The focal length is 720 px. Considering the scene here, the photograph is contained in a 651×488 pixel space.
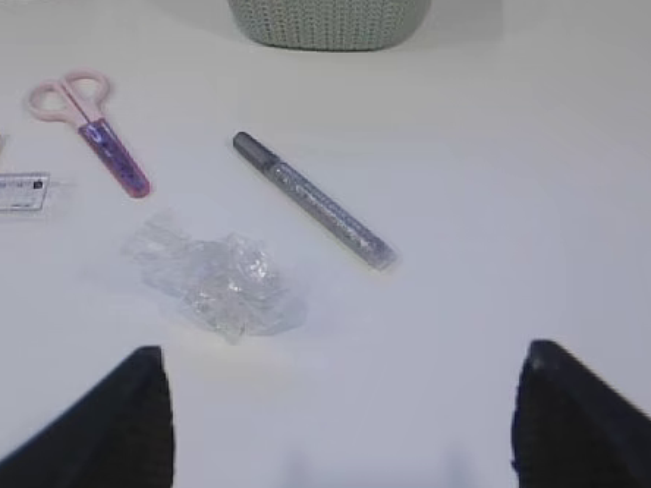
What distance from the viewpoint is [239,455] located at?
344 millimetres

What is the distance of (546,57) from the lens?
50.6cm

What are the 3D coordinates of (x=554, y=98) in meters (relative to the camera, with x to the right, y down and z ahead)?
(0.156, -0.099, 0.482)

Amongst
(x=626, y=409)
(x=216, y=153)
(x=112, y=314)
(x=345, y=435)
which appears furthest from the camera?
(x=216, y=153)

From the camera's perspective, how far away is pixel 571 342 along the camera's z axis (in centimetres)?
37.6

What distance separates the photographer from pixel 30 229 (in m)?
0.42

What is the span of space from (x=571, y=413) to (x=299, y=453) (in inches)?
10.38

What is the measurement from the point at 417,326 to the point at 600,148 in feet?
0.59

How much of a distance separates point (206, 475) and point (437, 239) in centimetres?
17.9

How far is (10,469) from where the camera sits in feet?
0.27

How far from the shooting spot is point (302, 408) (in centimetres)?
35.7

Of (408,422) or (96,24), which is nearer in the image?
(408,422)

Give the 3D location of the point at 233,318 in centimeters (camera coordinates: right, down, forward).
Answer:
(-4.9, 4.0, 38.6)

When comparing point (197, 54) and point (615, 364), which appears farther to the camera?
point (197, 54)

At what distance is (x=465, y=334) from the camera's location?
14.92 inches

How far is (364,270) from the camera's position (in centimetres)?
40.3

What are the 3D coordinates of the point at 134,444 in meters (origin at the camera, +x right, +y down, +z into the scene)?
(-0.026, 0.027, 0.101)

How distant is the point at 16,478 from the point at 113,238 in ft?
1.15

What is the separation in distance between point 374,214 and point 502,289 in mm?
86

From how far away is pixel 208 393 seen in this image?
36.2 cm

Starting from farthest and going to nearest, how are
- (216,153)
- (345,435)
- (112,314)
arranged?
(216,153) > (112,314) > (345,435)

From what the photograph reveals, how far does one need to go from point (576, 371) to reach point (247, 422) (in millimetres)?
268

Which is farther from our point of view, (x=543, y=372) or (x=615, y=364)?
(x=615, y=364)
